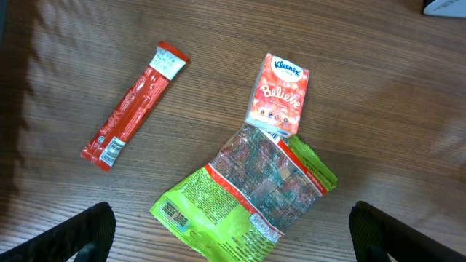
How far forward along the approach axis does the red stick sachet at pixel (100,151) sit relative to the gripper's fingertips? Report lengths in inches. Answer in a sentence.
The gripper's remaining advance to be level with the red stick sachet at pixel (100,151) is 5.7 in.

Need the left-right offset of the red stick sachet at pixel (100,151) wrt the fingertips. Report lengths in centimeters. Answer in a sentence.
Measured sideways from the fingers, the position of the red stick sachet at pixel (100,151) is 14.2 cm left.

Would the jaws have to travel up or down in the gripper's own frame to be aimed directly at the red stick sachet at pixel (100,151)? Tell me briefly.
You'd move down.

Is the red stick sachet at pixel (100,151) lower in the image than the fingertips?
No.

